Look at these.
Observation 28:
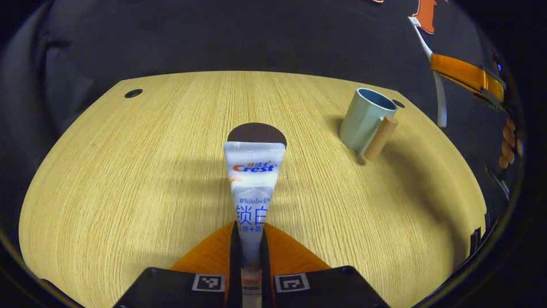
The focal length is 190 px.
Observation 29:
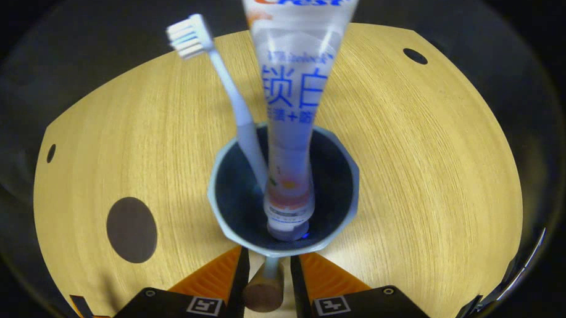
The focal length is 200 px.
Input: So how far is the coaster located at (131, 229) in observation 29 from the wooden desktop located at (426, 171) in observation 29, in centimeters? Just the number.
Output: 36.1
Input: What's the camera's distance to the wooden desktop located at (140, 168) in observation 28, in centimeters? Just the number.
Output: 22.1
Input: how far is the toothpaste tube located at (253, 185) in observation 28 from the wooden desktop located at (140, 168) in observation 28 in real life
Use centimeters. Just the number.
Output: 20.2
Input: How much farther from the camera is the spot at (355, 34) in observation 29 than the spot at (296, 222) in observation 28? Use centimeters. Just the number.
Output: 9.6
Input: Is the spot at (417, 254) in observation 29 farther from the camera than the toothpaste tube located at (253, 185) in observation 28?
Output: Yes
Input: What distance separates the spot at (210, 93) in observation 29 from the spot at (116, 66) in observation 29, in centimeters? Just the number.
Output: 27.3
